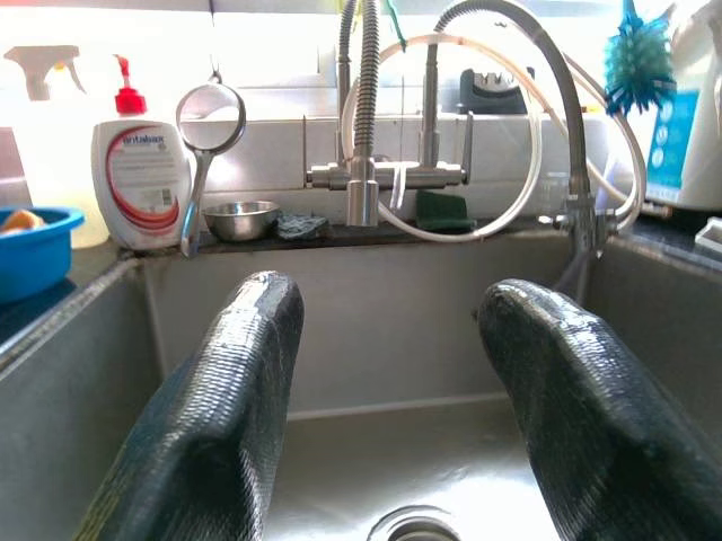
From the camera, how far is the spot at (420, 414)? 58.0 cm
Order the spot at (527, 291) and the spot at (454, 41) by distance to the camera: which is closest? The spot at (527, 291)
How far back is the spot at (623, 87) relative to the spot at (91, 374), as seen by the camera? 5.6 cm
Of the spot at (239, 105) and the spot at (443, 98), which has the smaller depth? The spot at (239, 105)
